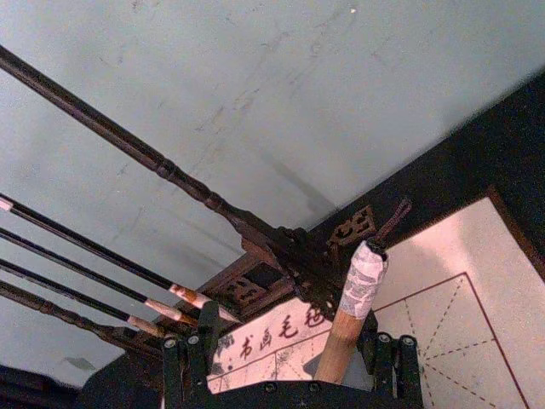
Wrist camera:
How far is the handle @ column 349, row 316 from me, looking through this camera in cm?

About 16.2 centimeters

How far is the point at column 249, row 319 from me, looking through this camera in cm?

About 41.9 centimeters

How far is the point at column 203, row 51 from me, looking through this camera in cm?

About 29.4 centimeters

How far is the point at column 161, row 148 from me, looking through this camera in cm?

About 36.4 centimeters

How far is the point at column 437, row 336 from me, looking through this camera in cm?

About 23.4 centimeters

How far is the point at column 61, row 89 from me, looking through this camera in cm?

About 19.9 centimeters

